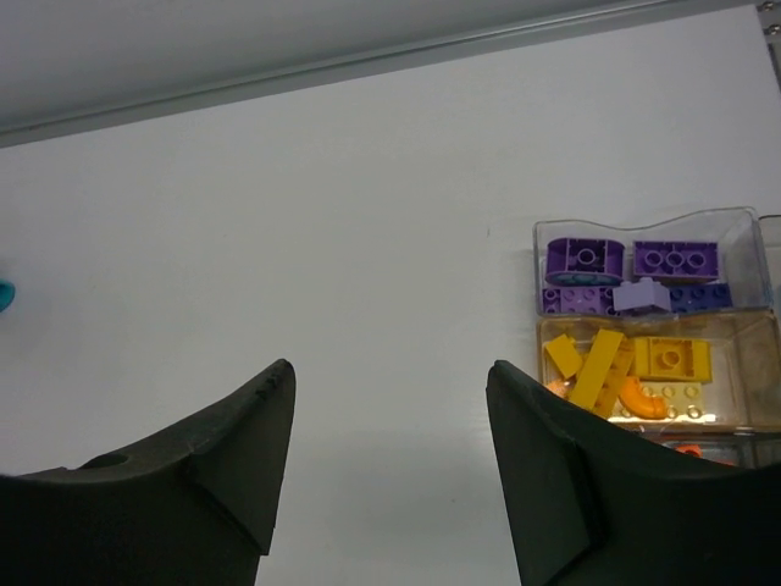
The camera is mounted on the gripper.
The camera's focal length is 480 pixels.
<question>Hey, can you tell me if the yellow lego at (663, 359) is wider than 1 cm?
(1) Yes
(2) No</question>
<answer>(1) Yes</answer>
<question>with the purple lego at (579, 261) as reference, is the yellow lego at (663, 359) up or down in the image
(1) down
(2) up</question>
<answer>(1) down</answer>
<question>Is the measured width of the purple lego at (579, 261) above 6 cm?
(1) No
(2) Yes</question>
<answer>(1) No</answer>
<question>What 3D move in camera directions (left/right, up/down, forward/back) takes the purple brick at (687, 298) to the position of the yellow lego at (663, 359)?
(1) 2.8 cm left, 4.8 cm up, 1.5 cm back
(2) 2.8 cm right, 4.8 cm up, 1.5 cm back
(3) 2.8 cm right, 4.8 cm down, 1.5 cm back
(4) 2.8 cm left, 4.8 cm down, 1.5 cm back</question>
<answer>(4) 2.8 cm left, 4.8 cm down, 1.5 cm back</answer>
